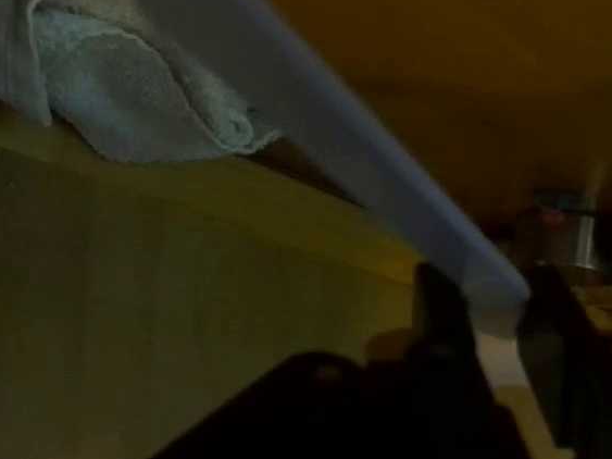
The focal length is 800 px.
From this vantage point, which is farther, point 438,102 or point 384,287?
point 384,287

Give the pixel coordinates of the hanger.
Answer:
[255, 30]

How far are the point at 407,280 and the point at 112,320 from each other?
215mm

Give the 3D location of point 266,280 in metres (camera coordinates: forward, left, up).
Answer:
(0.480, 0.023, -0.030)

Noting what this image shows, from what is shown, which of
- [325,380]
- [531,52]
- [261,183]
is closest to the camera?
[325,380]

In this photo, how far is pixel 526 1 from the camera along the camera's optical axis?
255 mm

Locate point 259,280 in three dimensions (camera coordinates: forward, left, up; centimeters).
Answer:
(47.7, 2.7, -3.0)

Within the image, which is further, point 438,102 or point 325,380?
point 438,102

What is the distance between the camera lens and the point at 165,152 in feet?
1.330

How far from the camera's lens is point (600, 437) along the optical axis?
120 mm

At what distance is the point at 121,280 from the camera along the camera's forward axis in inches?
16.70

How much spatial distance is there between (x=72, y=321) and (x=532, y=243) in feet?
0.882

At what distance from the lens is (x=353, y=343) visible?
0.519m

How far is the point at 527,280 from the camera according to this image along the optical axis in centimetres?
15.9

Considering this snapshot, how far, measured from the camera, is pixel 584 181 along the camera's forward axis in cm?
41.0

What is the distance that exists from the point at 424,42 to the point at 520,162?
0.418 feet

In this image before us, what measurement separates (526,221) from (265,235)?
0.159 meters

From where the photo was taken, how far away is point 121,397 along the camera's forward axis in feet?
1.383
